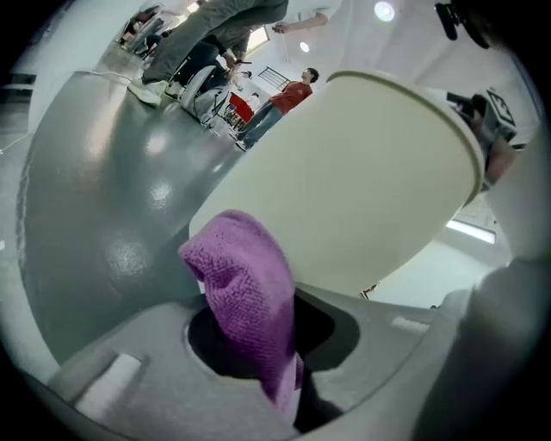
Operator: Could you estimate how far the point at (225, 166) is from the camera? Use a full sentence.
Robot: The camera's distance to the point at (225, 166) comes out to 30.4 inches.
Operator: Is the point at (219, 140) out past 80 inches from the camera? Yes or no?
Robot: no
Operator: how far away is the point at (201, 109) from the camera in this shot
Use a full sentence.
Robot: The image puts the point at (201, 109) at a depth of 29.5 inches.
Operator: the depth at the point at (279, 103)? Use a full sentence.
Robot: From the look of it, the point at (279, 103) is 57.2 inches from the camera.
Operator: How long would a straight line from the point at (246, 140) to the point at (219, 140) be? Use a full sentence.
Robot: Between the point at (246, 140) and the point at (219, 140), the distance is 31.1 inches.
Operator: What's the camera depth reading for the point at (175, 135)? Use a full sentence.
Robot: The range from the camera to the point at (175, 135) is 18.7 inches.
